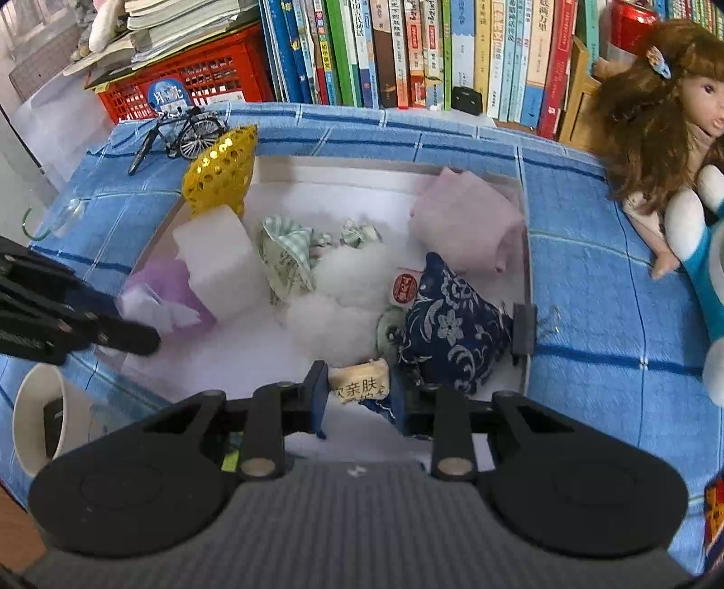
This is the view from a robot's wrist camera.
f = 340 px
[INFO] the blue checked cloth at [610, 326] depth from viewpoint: 200 millimeters
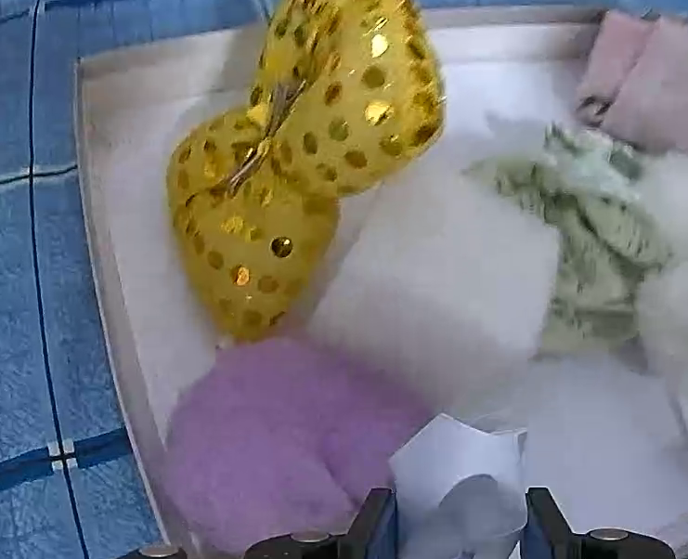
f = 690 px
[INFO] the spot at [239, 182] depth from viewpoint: 201 millimeters
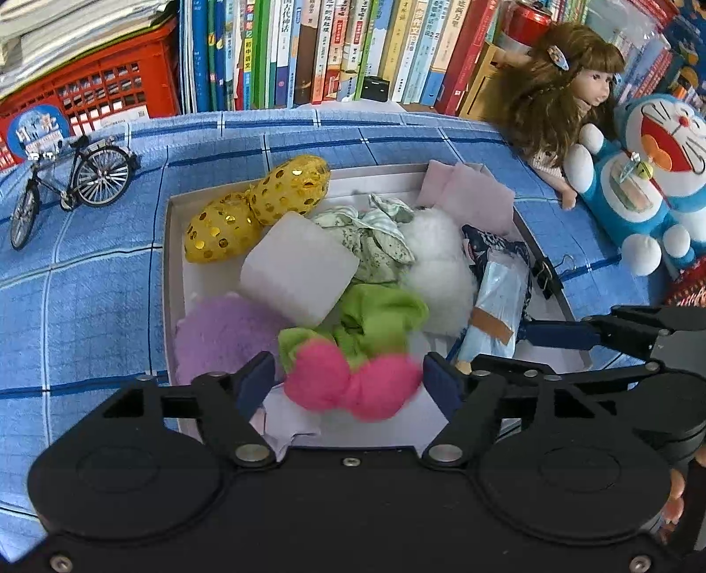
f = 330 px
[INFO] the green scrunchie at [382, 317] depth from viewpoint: 184 millimeters
